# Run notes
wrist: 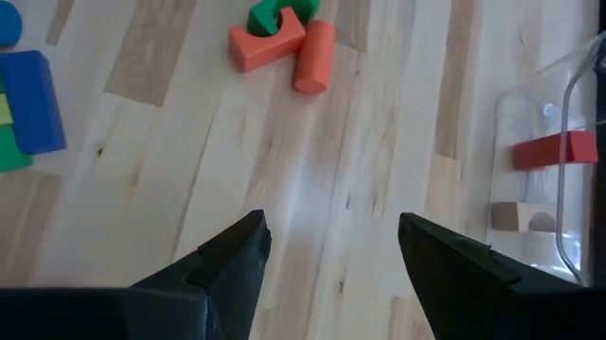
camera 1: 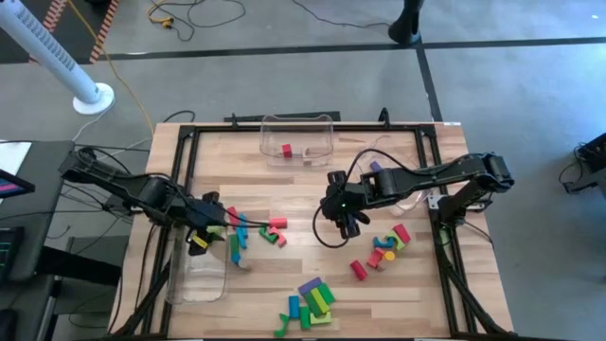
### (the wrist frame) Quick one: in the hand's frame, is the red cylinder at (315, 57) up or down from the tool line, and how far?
5.7 centimeters up

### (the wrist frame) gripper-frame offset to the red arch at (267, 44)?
4.5 centimeters left, then 6.7 centimeters up, then 18.8 centimeters forward

